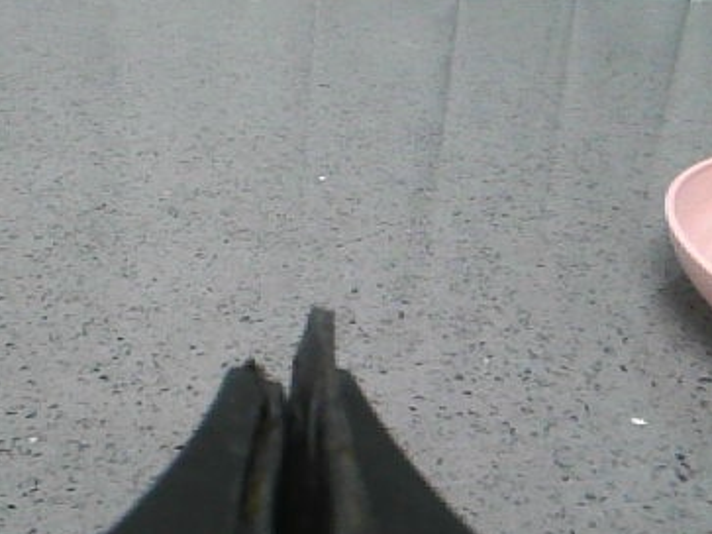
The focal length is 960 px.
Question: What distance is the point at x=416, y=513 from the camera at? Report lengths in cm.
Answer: 8.6 cm

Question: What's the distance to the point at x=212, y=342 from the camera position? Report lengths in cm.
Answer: 28.3 cm

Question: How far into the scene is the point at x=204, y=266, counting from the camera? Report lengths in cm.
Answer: 32.6 cm

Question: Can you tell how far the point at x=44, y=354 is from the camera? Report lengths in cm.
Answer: 27.1 cm

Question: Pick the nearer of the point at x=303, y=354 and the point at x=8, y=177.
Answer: the point at x=303, y=354

